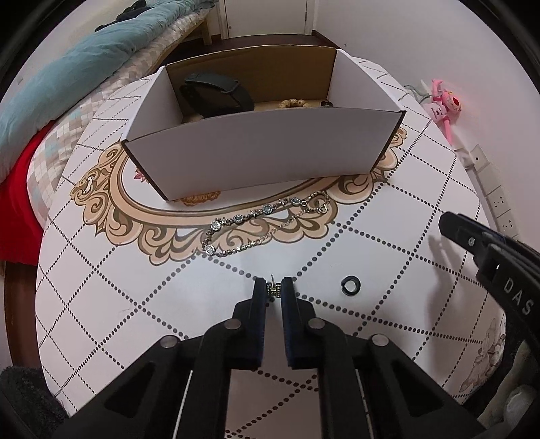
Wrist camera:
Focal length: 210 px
pixel (x=383, y=246) range from camera - 139 mm
est. distance pixel (x=116, y=282) to pixel (x=298, y=179) - 170 mm
range offset pixel (x=298, y=179) behind pixel (x=158, y=294) - 32 mm
